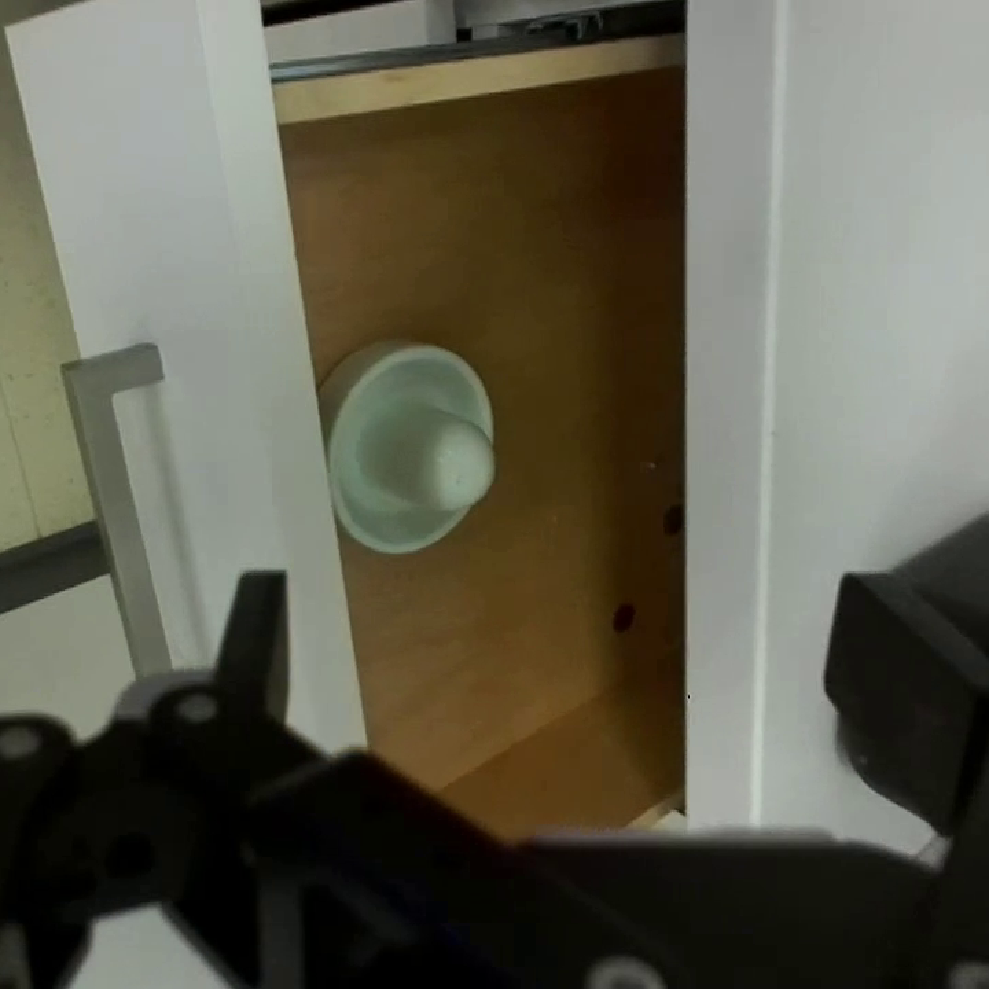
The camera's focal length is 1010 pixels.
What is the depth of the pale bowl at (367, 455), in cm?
50.3
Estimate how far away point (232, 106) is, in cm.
29.1
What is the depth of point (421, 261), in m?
0.492
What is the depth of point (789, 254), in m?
0.390
